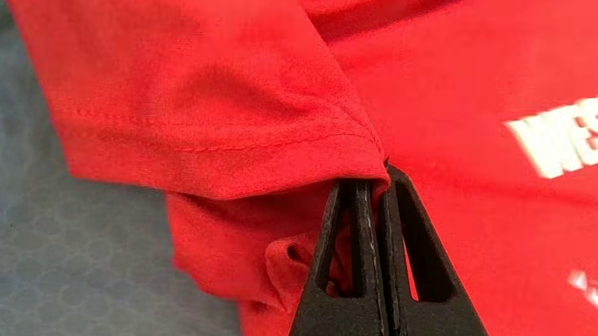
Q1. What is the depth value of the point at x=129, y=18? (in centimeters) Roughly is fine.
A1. 12 centimeters.

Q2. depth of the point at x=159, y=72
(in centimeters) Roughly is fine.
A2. 12 centimeters.

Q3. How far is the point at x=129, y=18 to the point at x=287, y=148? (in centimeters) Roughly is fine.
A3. 6 centimeters.

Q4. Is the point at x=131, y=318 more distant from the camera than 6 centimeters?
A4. Yes.

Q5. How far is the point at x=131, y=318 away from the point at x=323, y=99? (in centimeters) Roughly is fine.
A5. 9 centimeters.

